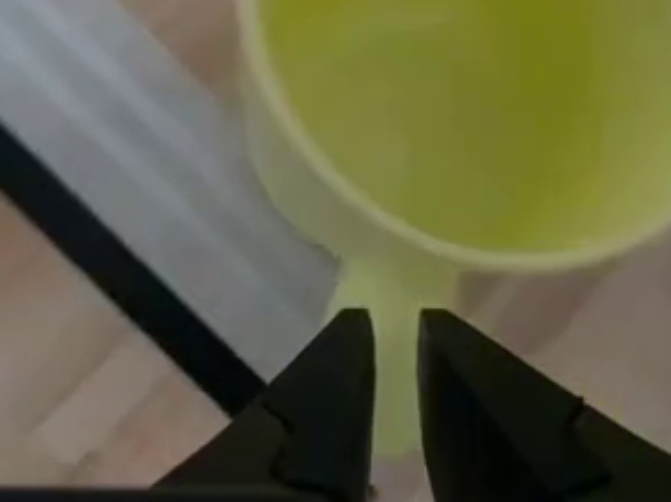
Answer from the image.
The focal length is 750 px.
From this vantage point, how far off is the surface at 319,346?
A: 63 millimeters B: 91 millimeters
B
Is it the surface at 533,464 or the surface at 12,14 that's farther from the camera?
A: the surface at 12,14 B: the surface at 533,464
A
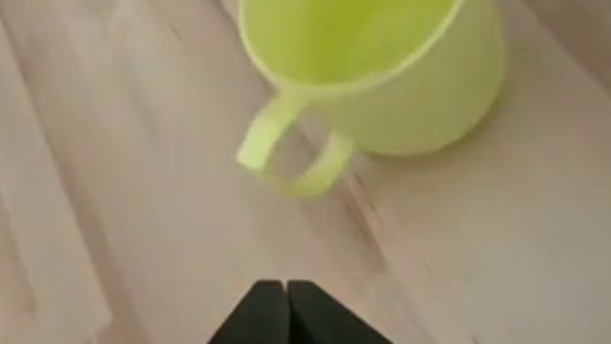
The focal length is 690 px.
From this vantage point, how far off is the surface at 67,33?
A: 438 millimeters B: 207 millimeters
A
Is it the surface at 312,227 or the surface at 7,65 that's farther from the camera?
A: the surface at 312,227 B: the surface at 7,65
B
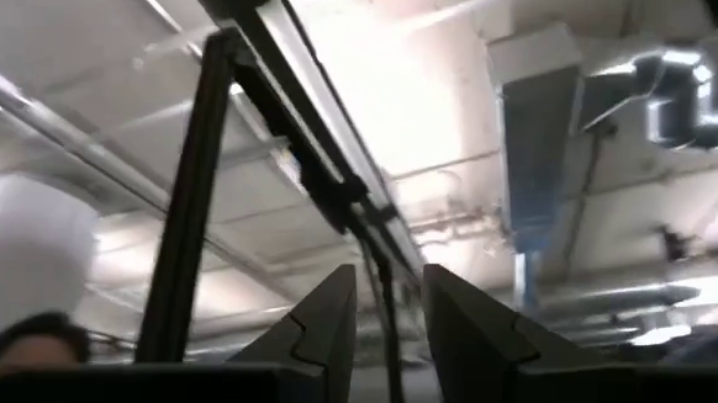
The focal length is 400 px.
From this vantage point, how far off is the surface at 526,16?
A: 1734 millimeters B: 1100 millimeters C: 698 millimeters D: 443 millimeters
A
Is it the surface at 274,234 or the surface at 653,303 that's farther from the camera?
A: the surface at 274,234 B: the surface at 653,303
B
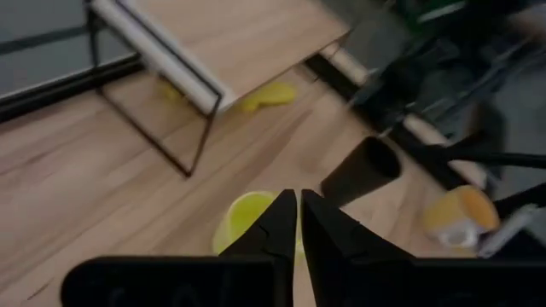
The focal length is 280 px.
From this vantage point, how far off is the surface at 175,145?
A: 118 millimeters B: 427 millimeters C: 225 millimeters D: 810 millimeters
B
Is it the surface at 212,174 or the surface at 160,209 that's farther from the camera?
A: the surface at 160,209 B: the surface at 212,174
B
